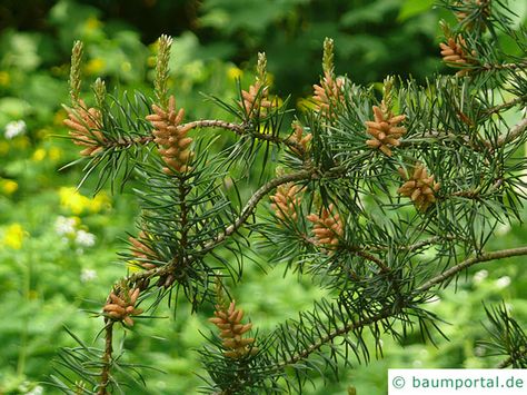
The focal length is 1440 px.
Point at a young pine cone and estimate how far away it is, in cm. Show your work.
Pixel: (171, 137)
Edges: (170, 96), (180, 171)
Size in pixels = √((180 − 170)² + (171 − 96)²) = 76 px
True size ≈ 3.5 cm
Depth = focal length × true size / size in pixels = 1440 × 3.5 / 76 = 66.3 cm
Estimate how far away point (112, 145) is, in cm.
68.7
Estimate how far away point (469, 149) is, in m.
0.711
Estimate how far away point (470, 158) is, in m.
0.705
